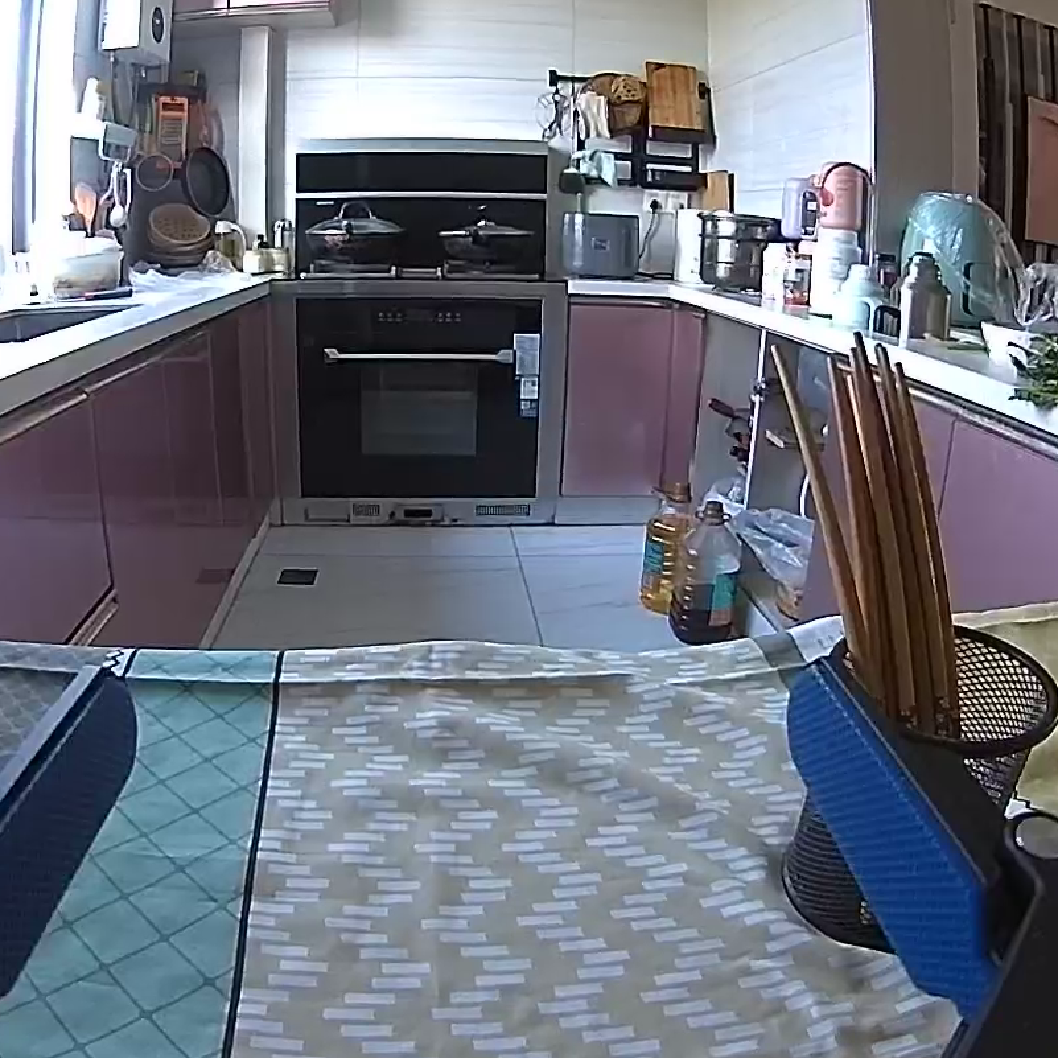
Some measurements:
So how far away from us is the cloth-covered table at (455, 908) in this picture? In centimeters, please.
The camera is 26 cm from the cloth-covered table at (455, 908).
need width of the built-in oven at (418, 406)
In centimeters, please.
Maybe 83 cm.
